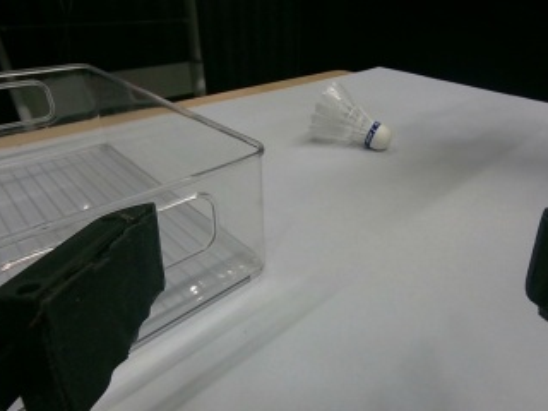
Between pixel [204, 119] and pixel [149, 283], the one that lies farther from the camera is pixel [204, 119].
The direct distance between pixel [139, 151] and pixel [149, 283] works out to 0.256 metres.
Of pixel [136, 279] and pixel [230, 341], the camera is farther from pixel [230, 341].
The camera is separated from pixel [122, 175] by 0.331 metres.
